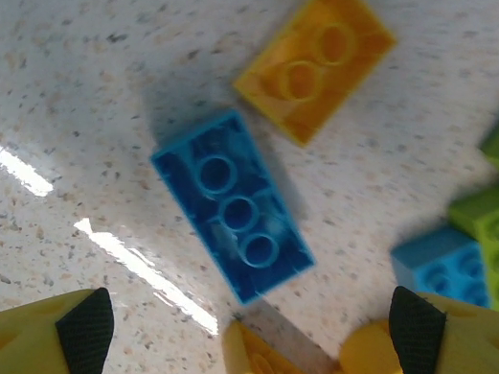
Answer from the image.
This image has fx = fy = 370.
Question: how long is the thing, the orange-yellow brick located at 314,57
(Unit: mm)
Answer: 48

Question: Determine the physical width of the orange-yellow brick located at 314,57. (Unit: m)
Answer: 0.031

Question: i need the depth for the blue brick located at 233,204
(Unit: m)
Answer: 0.130

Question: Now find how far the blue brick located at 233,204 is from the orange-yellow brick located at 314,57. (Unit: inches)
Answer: 2.2

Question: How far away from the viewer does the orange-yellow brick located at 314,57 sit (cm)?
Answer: 12.2

